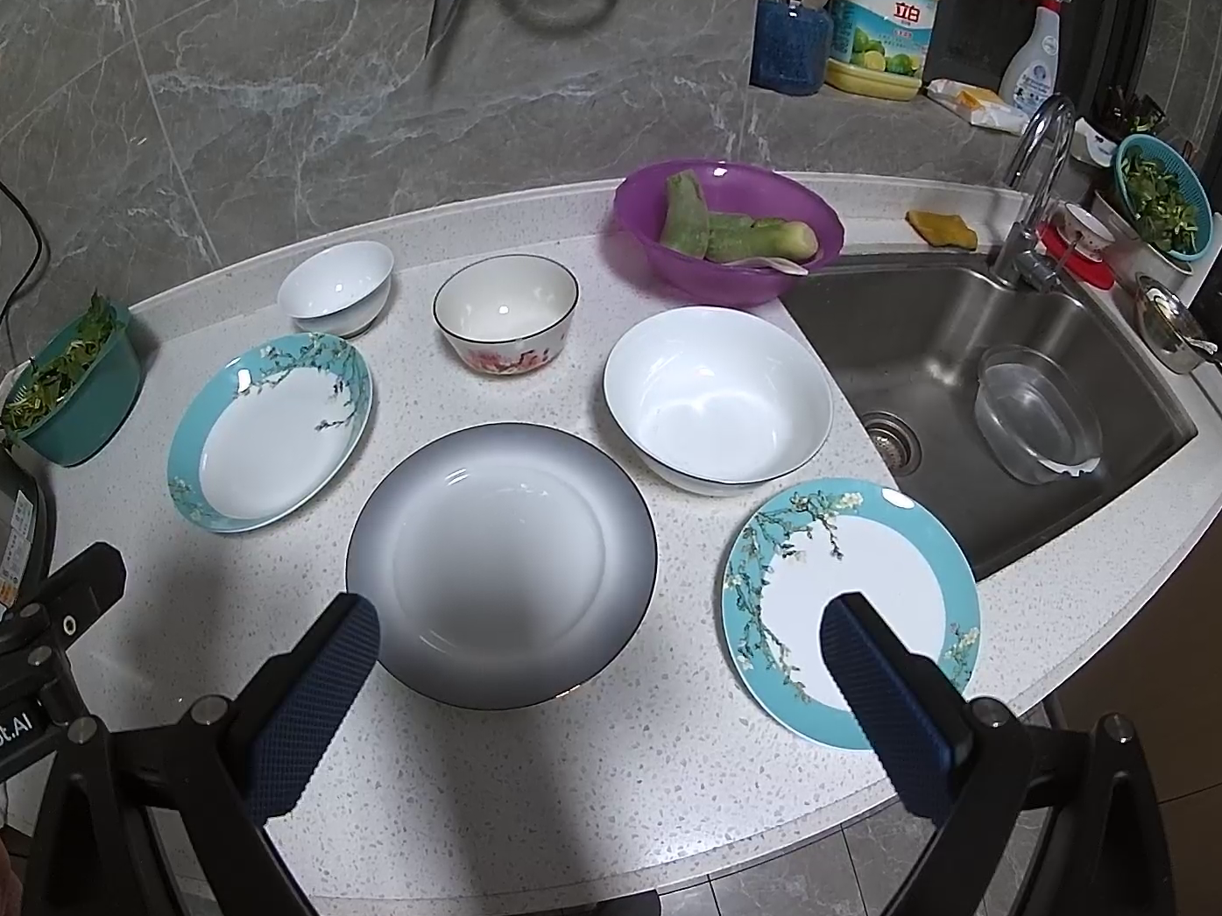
Prompt: Is the small white bowl at <505, 308> too wide to fit in the gripper, which opens to 6 cm?
1) Yes
2) No
Response: 1) Yes

Prompt: Assuming the plate at <505, 557> stays put, should the small white bowl at <505, 308> be carried down or up in the picture to reach it?
1) down
2) up
Response: 1) down

